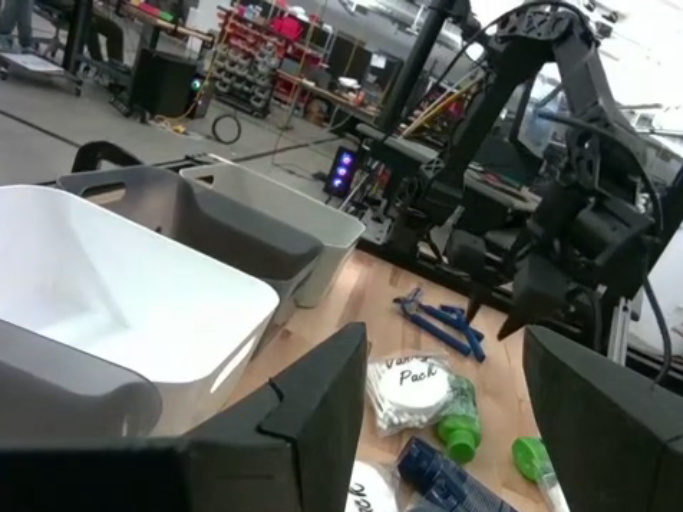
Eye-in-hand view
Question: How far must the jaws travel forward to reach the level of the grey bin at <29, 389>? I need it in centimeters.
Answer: around 7.6 centimeters

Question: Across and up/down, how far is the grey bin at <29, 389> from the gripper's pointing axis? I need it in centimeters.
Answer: left 17.8 centimeters and down 6.8 centimeters

